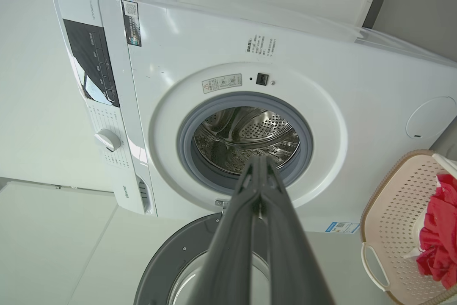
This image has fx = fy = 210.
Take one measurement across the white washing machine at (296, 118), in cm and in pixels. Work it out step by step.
Real size: about 81.9 cm
Edge pixels: (85, 101), (443, 130)
Apparent size = sqrt((443 - 85)^2 + (130 - 101)^2) = 359 px
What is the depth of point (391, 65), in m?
0.39
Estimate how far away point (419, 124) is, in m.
0.47
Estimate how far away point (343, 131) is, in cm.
48.8
